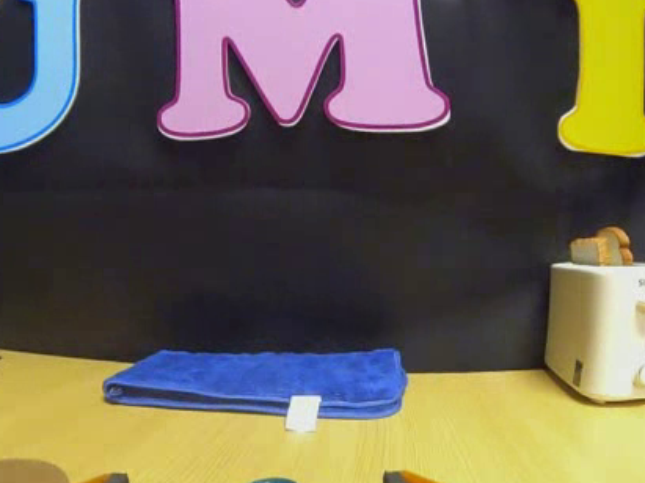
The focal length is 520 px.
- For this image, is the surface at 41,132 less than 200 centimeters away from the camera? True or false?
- True
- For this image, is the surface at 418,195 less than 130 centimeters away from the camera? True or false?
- True
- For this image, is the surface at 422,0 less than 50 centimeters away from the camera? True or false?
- False
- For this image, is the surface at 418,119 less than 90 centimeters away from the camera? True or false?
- True
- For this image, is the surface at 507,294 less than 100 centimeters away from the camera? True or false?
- True
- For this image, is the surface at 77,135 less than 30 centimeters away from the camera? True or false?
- False
